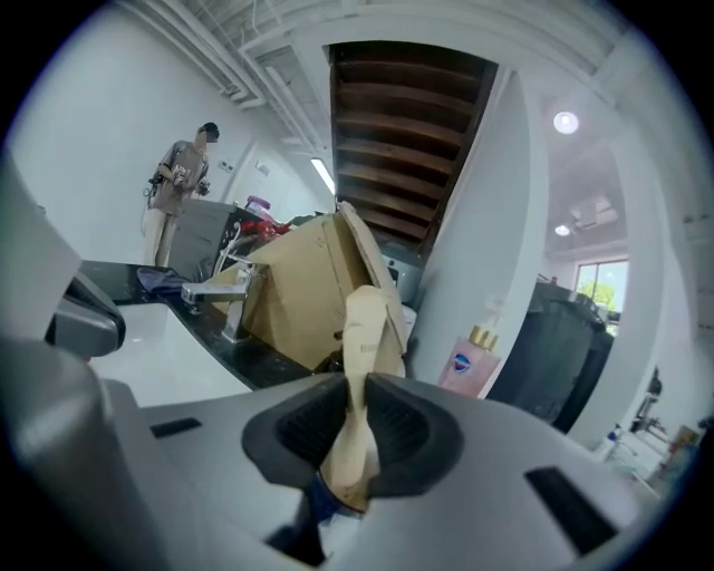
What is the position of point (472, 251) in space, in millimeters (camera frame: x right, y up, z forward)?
(629, 198, 815)

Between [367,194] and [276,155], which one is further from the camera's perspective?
[276,155]

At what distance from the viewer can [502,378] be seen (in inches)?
20.78

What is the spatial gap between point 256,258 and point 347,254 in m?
0.215

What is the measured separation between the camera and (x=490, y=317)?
197 mm

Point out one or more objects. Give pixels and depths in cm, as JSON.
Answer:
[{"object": "toothbrush", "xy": [359, 346], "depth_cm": 10.5}]

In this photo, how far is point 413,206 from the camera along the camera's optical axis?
1.728 metres

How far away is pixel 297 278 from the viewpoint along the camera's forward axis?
292 millimetres

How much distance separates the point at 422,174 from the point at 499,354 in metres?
1.687

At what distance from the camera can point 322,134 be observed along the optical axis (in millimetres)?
1863

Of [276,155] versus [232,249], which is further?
[276,155]

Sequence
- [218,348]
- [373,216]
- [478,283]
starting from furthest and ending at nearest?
[373,216], [478,283], [218,348]

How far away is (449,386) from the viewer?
201mm

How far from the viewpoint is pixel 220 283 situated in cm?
36.2

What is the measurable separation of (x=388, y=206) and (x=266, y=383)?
1.954 meters

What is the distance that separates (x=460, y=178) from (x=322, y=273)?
2038 mm

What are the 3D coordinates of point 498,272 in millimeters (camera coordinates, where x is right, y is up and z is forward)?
(510, 54, 510)

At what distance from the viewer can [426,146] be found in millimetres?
1208
